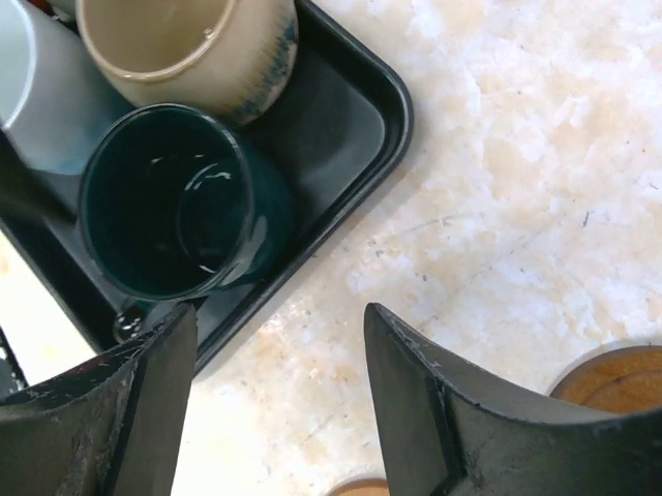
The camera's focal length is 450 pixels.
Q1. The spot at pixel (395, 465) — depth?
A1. 10.9 cm or so.

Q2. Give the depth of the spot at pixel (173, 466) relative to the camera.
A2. Roughly 11.4 cm.

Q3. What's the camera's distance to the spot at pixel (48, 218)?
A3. 14.8 cm, roughly.

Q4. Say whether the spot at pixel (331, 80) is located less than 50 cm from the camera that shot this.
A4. Yes

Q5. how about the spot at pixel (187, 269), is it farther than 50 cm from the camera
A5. No

